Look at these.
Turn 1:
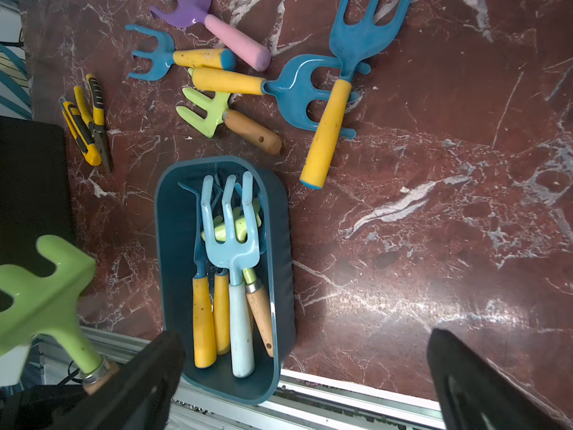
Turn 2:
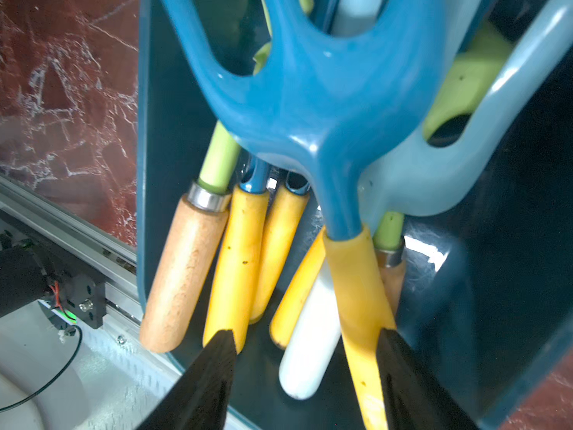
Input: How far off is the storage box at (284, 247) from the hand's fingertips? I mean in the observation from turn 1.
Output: About 18.9 centimetres.
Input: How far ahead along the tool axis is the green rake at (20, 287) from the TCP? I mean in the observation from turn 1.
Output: About 8.1 centimetres.
